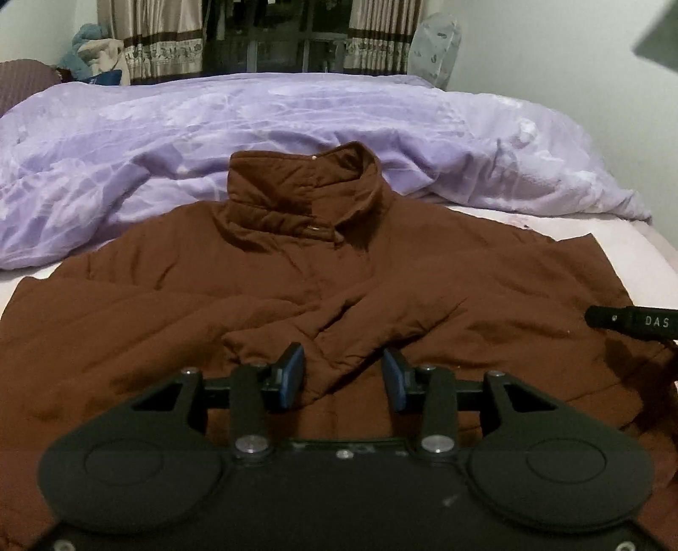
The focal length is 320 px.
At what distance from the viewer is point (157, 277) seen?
0.205 metres

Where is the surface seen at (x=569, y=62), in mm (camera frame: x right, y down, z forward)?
(1105, -1061, 991)

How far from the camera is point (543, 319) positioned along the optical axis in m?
0.179

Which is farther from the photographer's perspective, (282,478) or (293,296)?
(293,296)

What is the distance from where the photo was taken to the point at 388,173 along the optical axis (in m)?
0.361

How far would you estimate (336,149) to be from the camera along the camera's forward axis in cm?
33.5

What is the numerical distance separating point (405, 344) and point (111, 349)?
165mm

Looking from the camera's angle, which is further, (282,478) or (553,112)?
(553,112)

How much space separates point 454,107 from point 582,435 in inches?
23.92

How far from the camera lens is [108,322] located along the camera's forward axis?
0.154m

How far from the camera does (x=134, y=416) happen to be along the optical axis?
0.193ft

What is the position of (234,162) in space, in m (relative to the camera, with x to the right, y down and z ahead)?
(-0.098, -0.099, 0.248)

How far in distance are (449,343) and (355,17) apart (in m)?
2.472

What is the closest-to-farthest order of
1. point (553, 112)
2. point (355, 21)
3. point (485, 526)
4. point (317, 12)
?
point (485, 526), point (553, 112), point (355, 21), point (317, 12)

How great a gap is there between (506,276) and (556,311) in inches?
1.90

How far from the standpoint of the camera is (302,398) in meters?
0.136

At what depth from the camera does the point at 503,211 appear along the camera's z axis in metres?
0.397

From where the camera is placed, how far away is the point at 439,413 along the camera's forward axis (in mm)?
72

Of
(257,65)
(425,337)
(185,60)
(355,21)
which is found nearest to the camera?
(425,337)

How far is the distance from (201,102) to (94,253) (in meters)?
0.372

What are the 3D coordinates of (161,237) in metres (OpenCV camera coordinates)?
(-0.158, -0.033, 0.234)

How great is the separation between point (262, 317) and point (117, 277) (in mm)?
131

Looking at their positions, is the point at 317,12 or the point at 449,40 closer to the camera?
the point at 449,40
